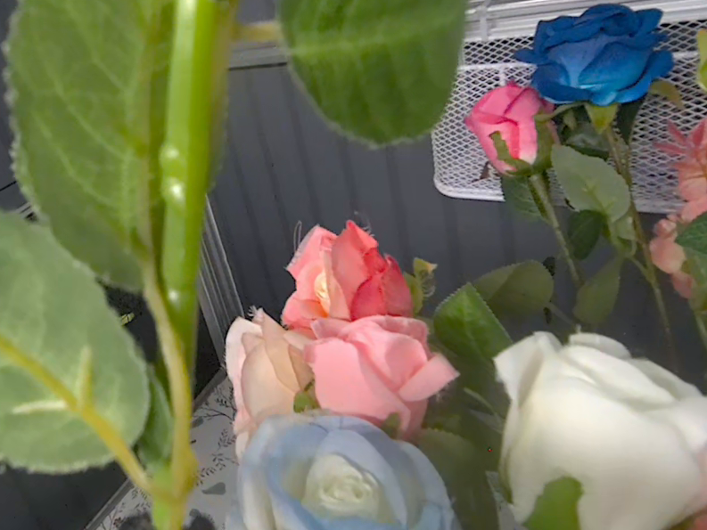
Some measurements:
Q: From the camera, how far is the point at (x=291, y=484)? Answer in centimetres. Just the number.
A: 20.6
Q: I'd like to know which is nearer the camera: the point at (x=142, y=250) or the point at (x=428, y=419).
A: point at (x=142, y=250)
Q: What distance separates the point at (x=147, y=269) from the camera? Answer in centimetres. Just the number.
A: 7.1
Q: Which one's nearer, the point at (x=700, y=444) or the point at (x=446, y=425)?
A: point at (x=700, y=444)
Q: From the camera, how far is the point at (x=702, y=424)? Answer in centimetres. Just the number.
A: 18.8
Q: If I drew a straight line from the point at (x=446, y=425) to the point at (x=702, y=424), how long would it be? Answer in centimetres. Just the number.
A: 9.4
